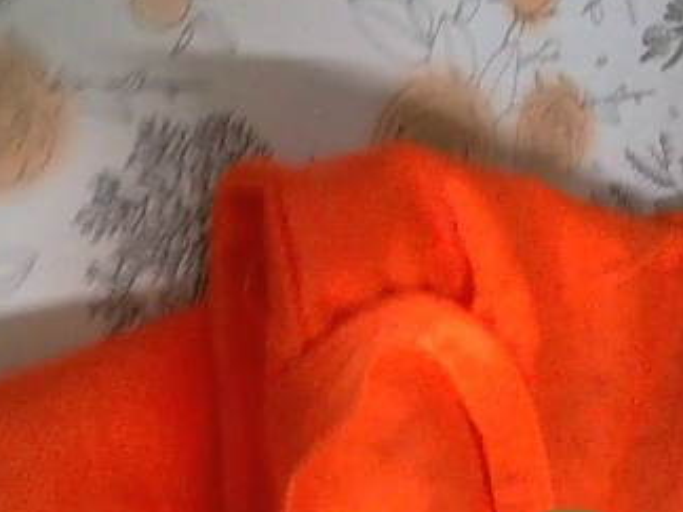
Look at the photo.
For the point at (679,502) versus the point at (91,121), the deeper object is the point at (679,502).
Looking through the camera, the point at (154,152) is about 16.9 centimeters away.
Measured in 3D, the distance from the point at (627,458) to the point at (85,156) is 15.5 centimeters.
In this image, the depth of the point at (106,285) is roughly 16.6 centimeters.
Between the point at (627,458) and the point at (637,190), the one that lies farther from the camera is the point at (637,190).
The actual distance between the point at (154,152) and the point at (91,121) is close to 1.4 centimeters.
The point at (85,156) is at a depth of 16.1 centimeters.
